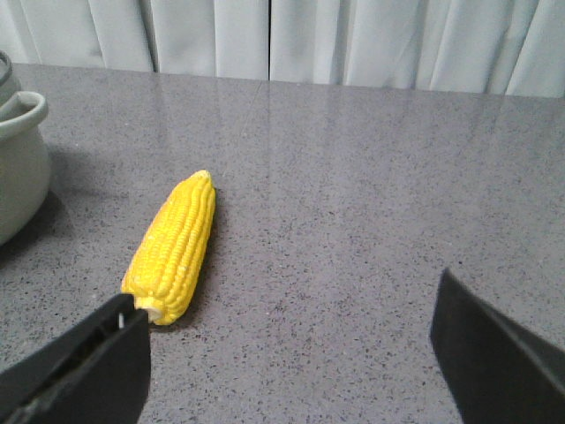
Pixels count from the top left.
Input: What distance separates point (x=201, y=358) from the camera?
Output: 30.4 centimetres
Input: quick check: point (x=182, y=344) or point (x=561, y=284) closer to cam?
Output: point (x=182, y=344)
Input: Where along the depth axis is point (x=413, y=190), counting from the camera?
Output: 48.1 centimetres
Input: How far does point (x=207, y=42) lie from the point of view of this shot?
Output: 73.3 centimetres
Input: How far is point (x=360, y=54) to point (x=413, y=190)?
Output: 31.6 centimetres
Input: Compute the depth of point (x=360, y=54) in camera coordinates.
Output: 70.3 centimetres
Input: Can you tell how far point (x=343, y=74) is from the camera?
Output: 74.0 centimetres
